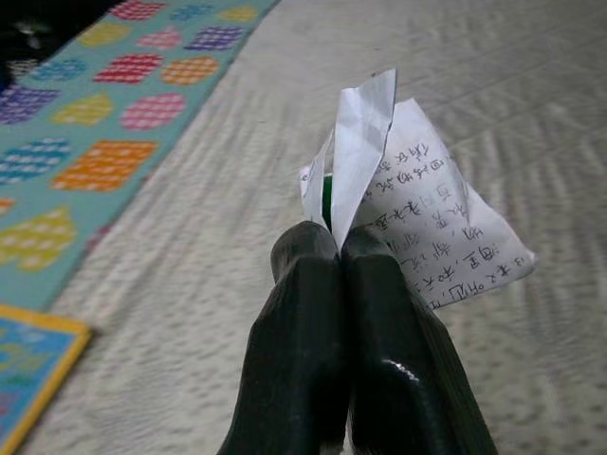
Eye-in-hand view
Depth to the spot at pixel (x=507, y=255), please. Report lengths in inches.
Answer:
4.2in
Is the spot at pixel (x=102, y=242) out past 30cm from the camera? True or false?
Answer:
True
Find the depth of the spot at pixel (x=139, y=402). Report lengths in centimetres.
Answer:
37.2cm
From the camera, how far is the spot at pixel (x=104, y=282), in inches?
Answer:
18.8in
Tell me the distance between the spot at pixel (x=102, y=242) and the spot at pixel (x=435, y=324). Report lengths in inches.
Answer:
21.5in
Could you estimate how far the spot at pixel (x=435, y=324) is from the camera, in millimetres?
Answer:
66mm
